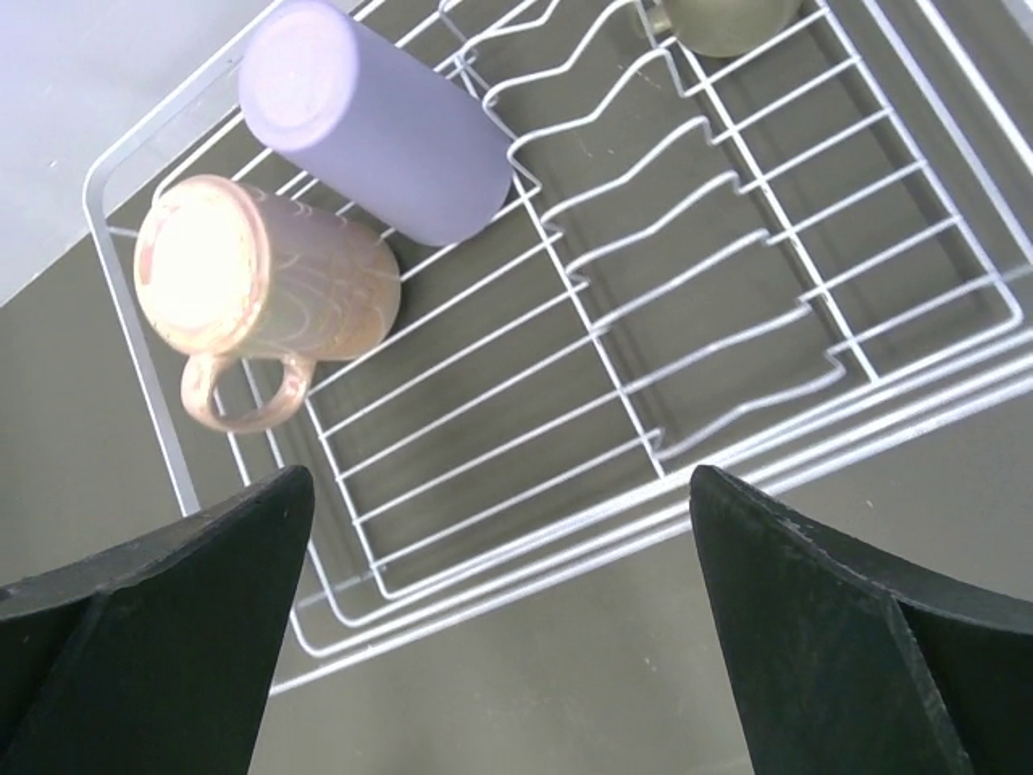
### Give the depth of the beige-olive handled mug at pixel [246, 273] relative to the camera. Tell me briefly.
I'd estimate 0.280 m.

### 0.2 m of clearance, enough for the beige-olive handled mug at pixel [246, 273]?
yes

### Which of the lilac tumbler and the dish rack is at the front, depth-wise? Tell me briefly.
the lilac tumbler

